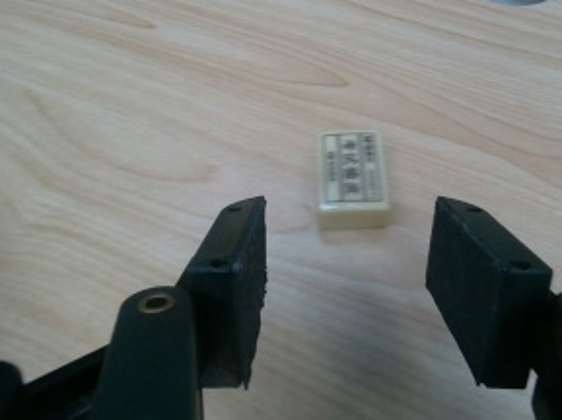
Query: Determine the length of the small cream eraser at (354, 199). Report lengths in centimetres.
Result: I'd guess 3.3 centimetres.
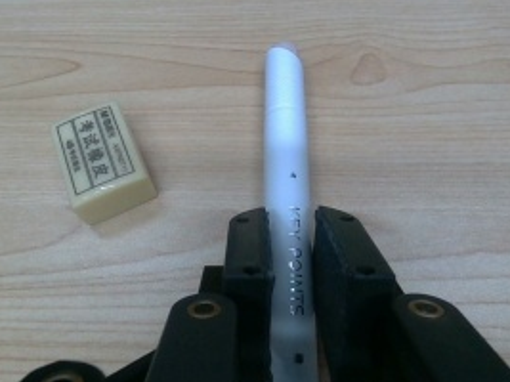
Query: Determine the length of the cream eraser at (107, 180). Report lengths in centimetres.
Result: I'd guess 3.3 centimetres.
